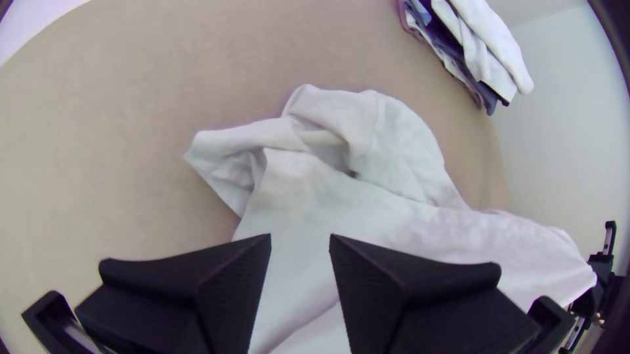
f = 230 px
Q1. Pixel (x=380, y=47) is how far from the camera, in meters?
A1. ~0.255 m.

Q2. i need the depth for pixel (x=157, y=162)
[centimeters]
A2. ~14.7 cm.

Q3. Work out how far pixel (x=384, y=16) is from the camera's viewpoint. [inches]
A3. ~10.8 in.

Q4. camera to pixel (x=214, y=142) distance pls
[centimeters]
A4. ~13.6 cm.

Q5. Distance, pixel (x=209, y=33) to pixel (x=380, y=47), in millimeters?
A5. ~218 mm.

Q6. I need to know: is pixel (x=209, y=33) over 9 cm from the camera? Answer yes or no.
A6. Yes.

